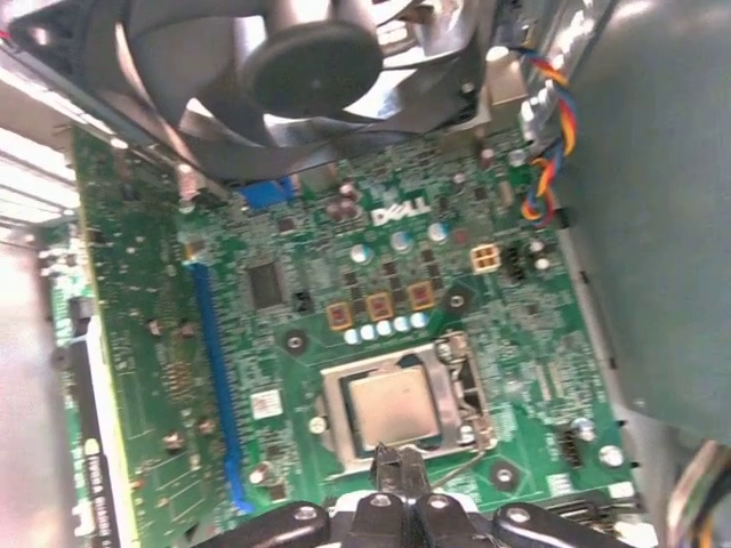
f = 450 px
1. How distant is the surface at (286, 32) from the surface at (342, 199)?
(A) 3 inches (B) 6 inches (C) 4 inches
(C) 4 inches
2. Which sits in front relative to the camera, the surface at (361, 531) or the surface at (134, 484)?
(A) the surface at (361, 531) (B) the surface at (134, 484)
(A) the surface at (361, 531)
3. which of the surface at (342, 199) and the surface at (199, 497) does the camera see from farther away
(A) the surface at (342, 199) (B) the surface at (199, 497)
(A) the surface at (342, 199)
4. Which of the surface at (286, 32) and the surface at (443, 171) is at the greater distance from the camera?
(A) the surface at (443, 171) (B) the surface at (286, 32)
(A) the surface at (443, 171)
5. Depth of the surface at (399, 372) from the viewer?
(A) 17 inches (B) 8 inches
(B) 8 inches
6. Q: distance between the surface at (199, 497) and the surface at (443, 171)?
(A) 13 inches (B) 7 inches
(B) 7 inches
